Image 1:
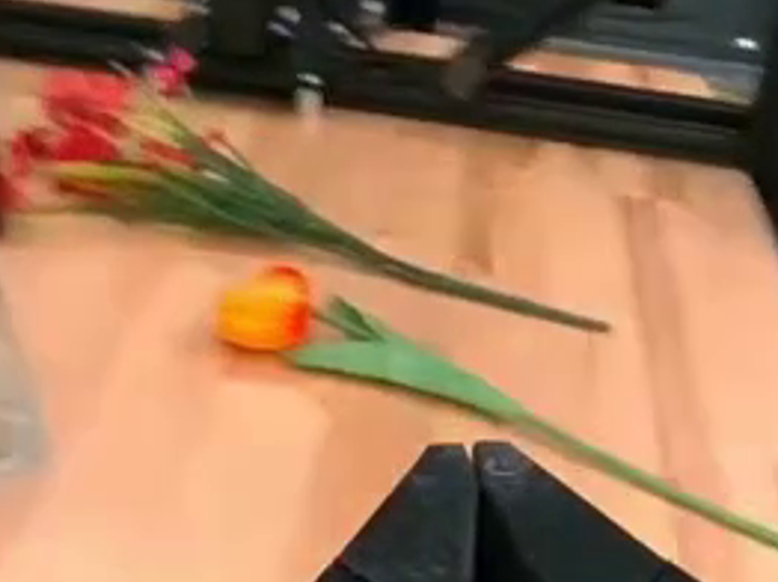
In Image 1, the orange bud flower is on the left.
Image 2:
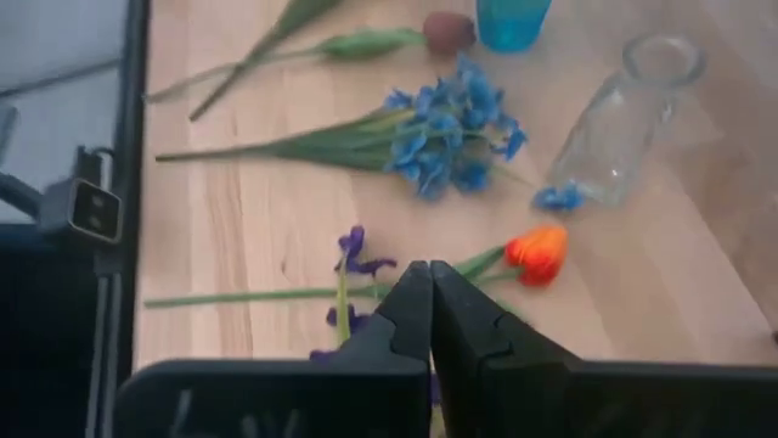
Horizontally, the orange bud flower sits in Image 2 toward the right.
